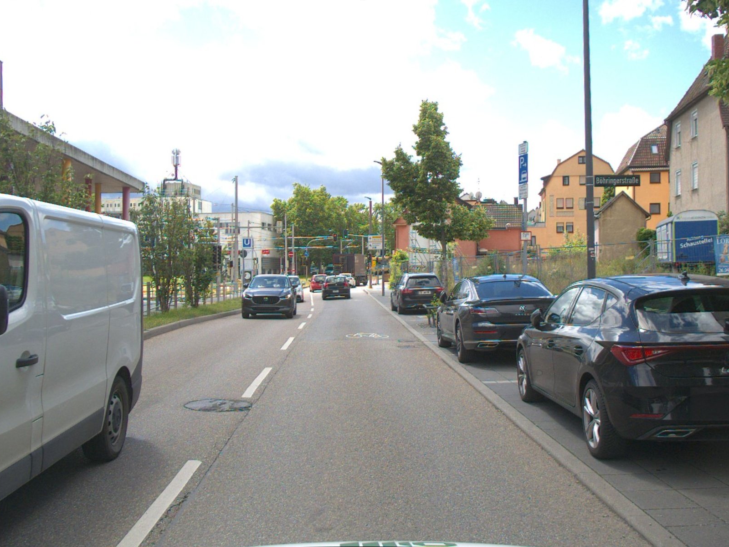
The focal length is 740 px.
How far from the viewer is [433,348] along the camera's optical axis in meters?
15.1

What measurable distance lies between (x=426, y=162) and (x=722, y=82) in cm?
1658

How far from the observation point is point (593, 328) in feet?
21.4

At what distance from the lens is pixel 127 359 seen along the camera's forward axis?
20.1 feet

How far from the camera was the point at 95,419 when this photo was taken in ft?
17.3

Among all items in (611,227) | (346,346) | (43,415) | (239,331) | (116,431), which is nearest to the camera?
(43,415)

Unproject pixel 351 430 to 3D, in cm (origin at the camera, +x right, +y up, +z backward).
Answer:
(-12, -149, -737)

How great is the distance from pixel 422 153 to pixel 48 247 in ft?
55.9

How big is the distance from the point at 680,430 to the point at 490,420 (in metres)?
2.73

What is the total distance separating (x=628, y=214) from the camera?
177ft

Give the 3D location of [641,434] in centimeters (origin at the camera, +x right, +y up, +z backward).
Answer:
(208, -115, -552)

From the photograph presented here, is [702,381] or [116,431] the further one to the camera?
[116,431]

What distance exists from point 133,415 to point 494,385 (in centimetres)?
518

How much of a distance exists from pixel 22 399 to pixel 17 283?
0.61 m

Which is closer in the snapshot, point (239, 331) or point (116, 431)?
point (116, 431)

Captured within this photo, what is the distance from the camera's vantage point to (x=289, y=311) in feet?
85.1

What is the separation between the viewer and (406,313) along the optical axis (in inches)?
1065

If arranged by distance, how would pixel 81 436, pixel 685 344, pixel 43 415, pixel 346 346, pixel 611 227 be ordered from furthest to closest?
pixel 611 227, pixel 346 346, pixel 685 344, pixel 81 436, pixel 43 415

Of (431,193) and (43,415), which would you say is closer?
(43,415)

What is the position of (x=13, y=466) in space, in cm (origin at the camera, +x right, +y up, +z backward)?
(-189, -99, -396)

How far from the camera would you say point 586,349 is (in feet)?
20.6

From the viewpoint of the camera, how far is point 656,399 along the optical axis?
17.8ft

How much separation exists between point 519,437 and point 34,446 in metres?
4.44
